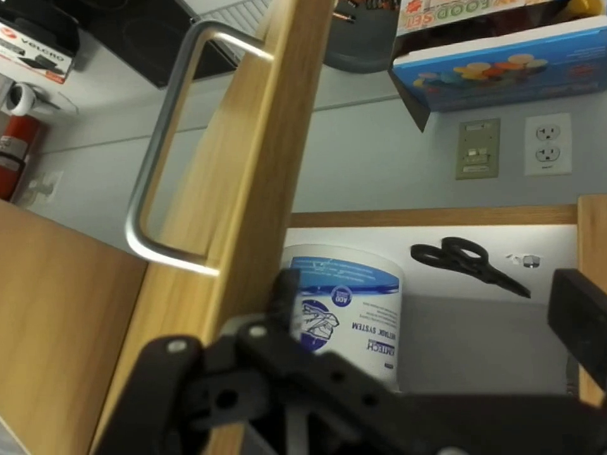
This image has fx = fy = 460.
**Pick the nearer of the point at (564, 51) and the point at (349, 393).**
the point at (349, 393)

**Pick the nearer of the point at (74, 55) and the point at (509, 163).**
the point at (509, 163)

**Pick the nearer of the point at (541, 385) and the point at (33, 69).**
the point at (541, 385)

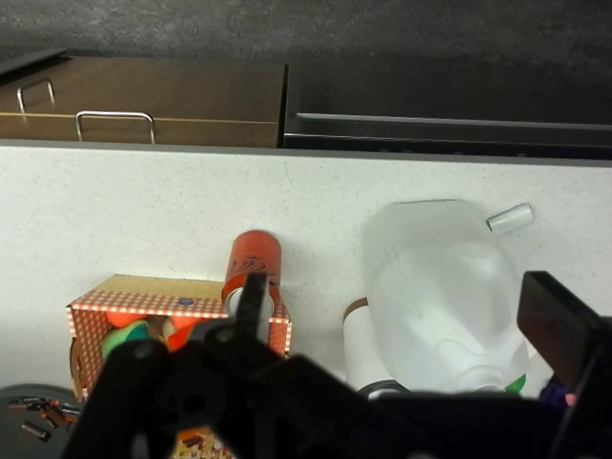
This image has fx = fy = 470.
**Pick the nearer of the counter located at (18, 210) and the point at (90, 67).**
the counter located at (18, 210)

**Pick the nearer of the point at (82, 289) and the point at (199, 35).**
the point at (82, 289)

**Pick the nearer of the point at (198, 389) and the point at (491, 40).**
the point at (198, 389)

